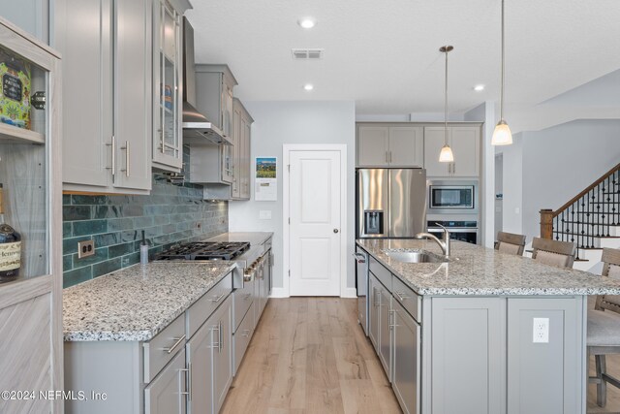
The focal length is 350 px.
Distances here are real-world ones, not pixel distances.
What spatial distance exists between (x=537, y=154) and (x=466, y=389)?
23.0 feet

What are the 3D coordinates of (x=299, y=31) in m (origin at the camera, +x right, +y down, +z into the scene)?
(-0.08, -1.40, 2.80)

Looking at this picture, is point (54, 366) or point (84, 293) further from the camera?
point (84, 293)

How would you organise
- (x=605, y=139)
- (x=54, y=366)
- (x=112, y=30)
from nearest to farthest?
(x=54, y=366)
(x=112, y=30)
(x=605, y=139)

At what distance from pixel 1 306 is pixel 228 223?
397 centimetres

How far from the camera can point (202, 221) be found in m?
3.70

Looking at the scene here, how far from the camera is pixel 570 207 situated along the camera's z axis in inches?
265

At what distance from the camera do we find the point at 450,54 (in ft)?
10.6

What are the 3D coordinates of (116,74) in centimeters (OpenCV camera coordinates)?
(-79, -54, 144)

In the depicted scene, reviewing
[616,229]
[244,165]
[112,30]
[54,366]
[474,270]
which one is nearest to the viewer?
[54,366]

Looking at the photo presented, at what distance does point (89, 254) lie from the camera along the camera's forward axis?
179 cm

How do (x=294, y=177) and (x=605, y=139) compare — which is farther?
(x=605, y=139)

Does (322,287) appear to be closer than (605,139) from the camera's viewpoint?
Yes

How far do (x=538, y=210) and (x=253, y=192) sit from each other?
19.4 feet

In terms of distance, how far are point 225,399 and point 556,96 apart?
17.5 feet

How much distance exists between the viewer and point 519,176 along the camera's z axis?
7.20 meters

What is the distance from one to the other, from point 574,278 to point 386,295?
3.48ft

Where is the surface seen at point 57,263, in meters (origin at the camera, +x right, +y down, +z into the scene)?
(-0.65, 0.15, 0.91)

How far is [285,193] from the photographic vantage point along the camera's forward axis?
4.70 meters

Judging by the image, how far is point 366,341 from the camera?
321 cm

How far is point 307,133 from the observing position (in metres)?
4.69

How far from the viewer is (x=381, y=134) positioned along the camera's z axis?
4863 millimetres

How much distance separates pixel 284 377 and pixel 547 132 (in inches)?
289
